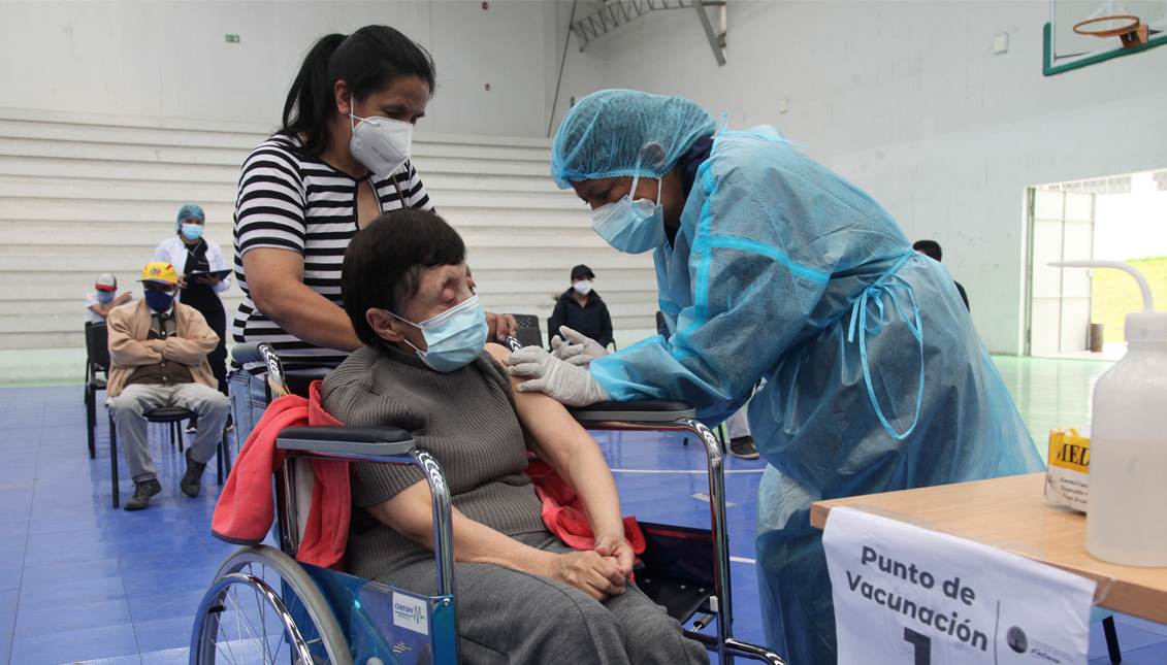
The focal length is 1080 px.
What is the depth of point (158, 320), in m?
4.67
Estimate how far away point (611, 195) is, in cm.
195.2
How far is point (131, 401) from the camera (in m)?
4.34
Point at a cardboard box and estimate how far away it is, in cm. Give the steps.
Location: (1069, 467)
Endpoints: (1068, 427), (1070, 506)
Apparent size = √((1070 − 1068)² + (506 − 427)²) = 79 px
Physical size ≈ 9.5 cm
Distance = focal length × physical size / apparent size = 1080 × 9.5 / 79 = 129.9 cm
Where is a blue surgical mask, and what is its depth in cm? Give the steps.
Location: (452, 336)
Endpoints: (418, 354), (486, 319)
Apparent size = √((486 − 418)² + (354 − 319)²) = 76 px
Physical size ≈ 13.1 cm
Distance = focal length × physical size / apparent size = 1080 × 13.1 / 76 = 186.2 cm
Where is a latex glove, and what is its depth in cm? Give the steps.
Location: (553, 377)
Endpoints: (504, 356), (607, 399)
Apparent size = √((607 − 504)² + (399 − 356)²) = 112 px
Physical size ≈ 19.6 cm
Distance = focal length × physical size / apparent size = 1080 × 19.6 / 112 = 189.0 cm
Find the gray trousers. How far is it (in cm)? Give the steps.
Location: (166, 397)
Endpoints: (118, 431), (229, 406)
Apparent size = √((229 − 118)² + (431 − 406)²) = 114 px
Physical size ≈ 47.0 cm
Distance = focal length × physical size / apparent size = 1080 × 47.0 / 114 = 445.3 cm
